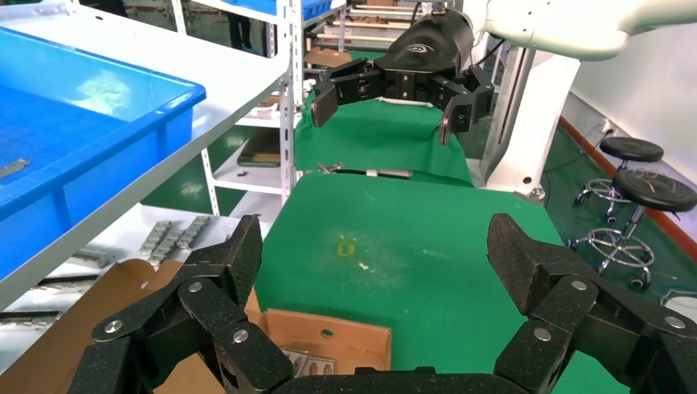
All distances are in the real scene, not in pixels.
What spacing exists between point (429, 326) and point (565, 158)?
9.994ft

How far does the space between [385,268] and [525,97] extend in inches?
58.37

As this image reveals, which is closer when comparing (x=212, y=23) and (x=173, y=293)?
(x=173, y=293)

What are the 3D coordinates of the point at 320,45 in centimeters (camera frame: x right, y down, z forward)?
(-18.8, -103.0, 235.1)

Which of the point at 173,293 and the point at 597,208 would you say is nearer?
the point at 173,293

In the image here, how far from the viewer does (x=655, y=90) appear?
7.966ft

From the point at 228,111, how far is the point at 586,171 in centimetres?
310.2

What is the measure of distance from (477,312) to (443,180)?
0.841 meters

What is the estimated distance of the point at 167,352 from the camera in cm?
10.1

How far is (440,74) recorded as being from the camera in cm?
31.2

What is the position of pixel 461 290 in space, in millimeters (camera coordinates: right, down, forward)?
(193, 153, 613)

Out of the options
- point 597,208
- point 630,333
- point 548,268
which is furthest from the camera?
point 597,208

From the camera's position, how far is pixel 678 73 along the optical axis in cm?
228.0

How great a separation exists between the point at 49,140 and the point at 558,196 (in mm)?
2747

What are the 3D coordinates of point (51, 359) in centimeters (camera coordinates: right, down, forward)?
(-34.0, 18.0, 40.5)

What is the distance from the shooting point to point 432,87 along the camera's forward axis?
30.9 cm

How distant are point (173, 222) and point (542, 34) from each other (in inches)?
34.89

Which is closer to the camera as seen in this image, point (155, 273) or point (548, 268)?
point (548, 268)

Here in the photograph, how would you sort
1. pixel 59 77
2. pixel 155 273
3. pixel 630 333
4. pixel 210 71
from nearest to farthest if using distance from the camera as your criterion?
pixel 630 333, pixel 59 77, pixel 155 273, pixel 210 71

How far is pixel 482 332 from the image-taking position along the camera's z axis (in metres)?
0.542

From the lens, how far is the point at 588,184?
7.804 feet

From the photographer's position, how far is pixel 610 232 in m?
2.023

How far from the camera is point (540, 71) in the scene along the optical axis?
165.3 cm
